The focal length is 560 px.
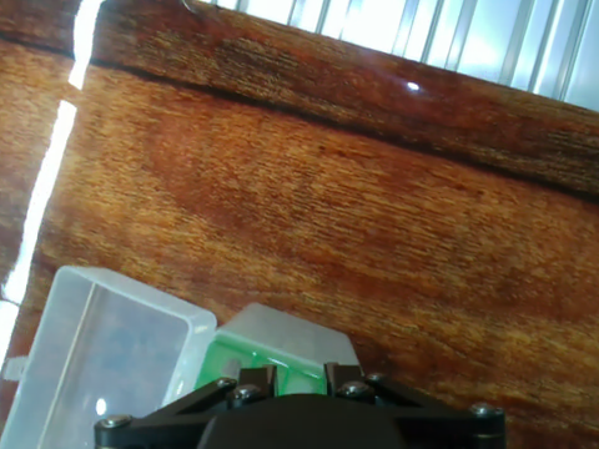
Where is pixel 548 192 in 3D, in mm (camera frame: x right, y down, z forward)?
(179, -23, 403)

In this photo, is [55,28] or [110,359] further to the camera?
[55,28]

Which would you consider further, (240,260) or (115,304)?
(240,260)

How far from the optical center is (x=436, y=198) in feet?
1.34

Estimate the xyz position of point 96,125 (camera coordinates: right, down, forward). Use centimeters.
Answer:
(-14.9, -7.3, 41.8)

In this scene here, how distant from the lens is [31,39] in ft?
1.38

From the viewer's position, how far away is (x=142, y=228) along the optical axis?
418mm

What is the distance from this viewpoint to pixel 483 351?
1.336 ft

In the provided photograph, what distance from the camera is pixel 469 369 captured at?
16.07 inches

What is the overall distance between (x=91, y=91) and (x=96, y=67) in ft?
0.06

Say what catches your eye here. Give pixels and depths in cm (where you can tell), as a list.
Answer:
- low green rack [270,356]
- wooden table [407,225]: 40.9 cm

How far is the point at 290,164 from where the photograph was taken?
0.41 m

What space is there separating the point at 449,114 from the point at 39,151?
30.2 centimetres

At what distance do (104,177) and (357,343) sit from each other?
222 millimetres

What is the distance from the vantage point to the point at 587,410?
0.40 m

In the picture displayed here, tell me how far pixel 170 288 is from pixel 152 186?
77 millimetres

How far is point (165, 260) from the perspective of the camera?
41.8cm
